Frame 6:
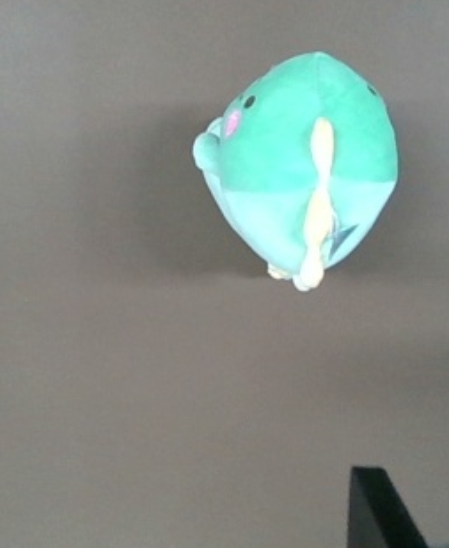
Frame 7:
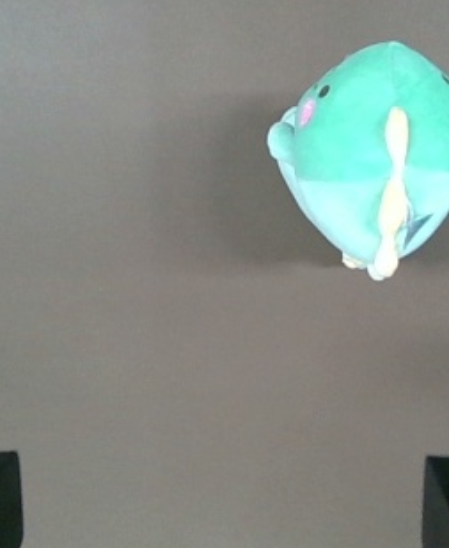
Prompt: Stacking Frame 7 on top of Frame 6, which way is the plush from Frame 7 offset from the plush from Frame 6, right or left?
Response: right

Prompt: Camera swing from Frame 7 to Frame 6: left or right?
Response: right

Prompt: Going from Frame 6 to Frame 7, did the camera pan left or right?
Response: left

